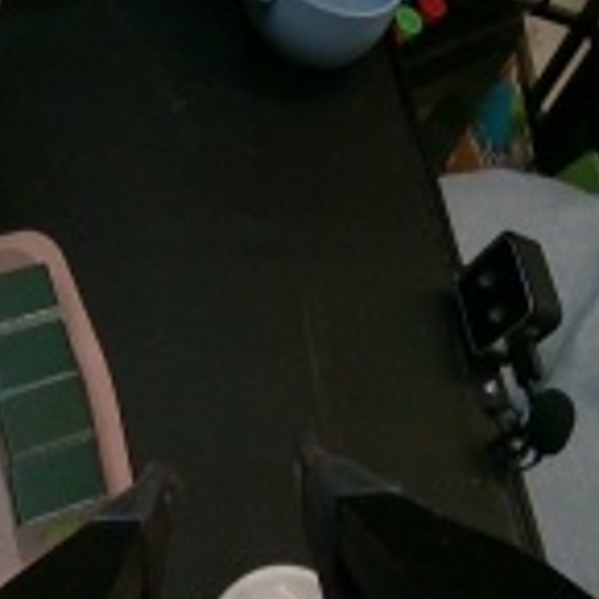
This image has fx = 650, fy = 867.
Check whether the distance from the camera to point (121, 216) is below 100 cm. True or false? True
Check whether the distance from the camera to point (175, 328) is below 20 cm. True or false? False
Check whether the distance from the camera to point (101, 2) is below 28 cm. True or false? False
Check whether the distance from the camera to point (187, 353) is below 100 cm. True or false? True
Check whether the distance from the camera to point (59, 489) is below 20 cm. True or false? False
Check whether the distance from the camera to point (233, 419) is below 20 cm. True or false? False
